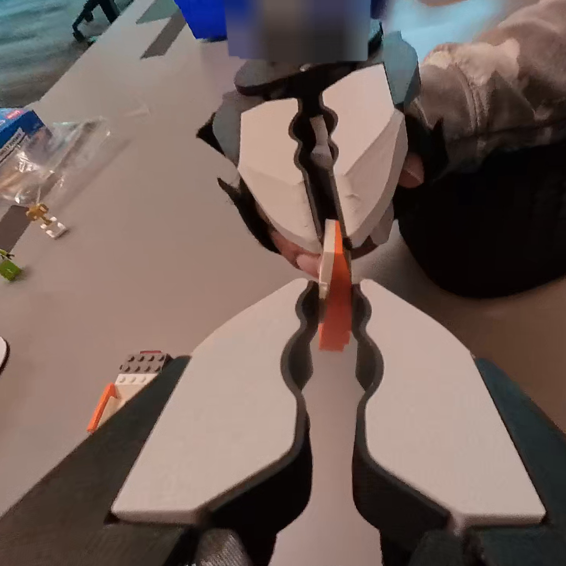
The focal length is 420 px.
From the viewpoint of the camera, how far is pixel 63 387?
333 millimetres

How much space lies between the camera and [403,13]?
1.905 feet

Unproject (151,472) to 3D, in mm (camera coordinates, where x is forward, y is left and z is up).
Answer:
(69, 21, -31)

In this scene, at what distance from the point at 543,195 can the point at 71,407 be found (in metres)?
0.36

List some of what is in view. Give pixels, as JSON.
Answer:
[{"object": "clear bag", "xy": [52, 162]}]

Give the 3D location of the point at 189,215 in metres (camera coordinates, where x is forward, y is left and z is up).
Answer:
(0.424, 0.084, 0.061)

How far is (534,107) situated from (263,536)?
12.85 inches

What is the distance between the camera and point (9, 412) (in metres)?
0.33

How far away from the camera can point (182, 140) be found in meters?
0.52

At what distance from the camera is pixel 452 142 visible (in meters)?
0.28

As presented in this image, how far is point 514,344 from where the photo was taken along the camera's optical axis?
23.6 centimetres

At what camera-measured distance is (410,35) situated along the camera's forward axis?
1.732 feet

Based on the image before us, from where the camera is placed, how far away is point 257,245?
1.202ft
